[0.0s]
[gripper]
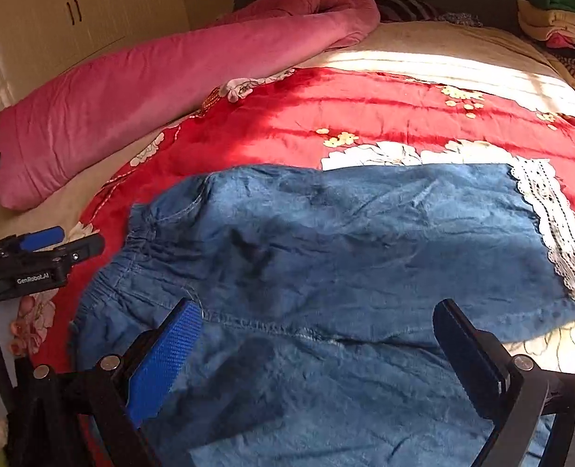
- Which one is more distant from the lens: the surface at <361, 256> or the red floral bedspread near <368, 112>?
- The red floral bedspread near <368, 112>
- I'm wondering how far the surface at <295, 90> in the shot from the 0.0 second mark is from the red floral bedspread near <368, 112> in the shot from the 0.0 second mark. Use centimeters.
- 16.9 cm
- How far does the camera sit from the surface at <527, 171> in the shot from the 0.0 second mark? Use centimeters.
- 25.3 cm
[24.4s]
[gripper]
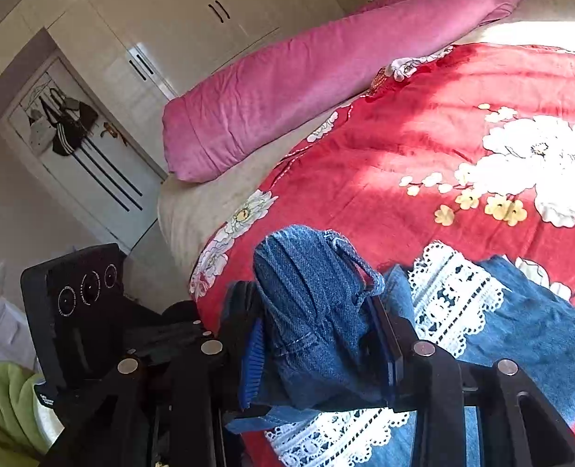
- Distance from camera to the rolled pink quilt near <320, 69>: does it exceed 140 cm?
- No
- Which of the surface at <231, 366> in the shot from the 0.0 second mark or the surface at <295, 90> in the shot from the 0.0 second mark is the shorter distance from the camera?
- The surface at <231, 366> in the shot from the 0.0 second mark
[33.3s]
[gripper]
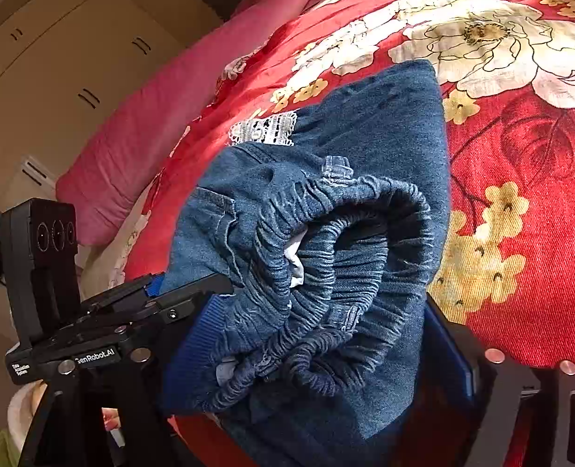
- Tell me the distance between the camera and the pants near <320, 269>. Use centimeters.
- 10.3 cm
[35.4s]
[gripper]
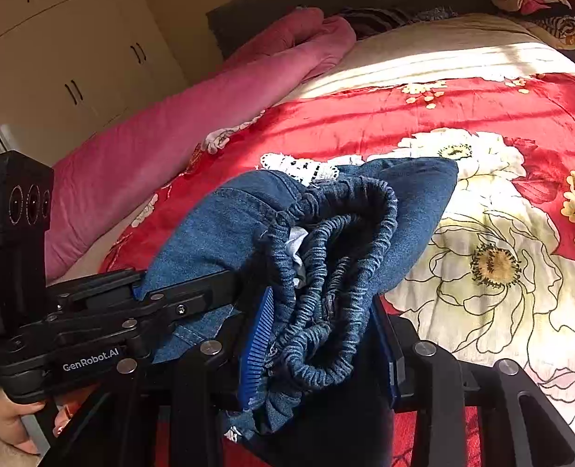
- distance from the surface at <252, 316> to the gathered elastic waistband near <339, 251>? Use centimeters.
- 4.5 cm
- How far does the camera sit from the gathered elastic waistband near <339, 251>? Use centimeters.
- 11.7 cm
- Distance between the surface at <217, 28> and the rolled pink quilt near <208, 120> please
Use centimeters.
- 190.1 cm
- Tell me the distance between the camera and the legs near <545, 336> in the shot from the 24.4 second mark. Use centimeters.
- 11.1 cm
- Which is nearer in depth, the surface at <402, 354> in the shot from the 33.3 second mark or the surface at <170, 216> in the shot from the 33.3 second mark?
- The surface at <402, 354> in the shot from the 33.3 second mark
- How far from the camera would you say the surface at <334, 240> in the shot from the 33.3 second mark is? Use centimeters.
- 10.3 cm
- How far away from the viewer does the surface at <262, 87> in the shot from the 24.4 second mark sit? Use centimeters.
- 61.9 cm
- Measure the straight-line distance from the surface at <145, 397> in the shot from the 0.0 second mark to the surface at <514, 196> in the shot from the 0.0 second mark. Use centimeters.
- 34.3 cm
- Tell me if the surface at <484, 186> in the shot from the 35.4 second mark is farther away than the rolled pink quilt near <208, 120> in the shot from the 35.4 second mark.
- No
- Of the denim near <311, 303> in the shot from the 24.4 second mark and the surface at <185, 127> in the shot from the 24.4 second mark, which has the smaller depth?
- The denim near <311, 303> in the shot from the 24.4 second mark
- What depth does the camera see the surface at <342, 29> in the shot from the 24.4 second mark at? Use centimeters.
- 56.0 cm
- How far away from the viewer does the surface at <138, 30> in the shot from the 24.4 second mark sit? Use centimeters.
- 159.6 cm
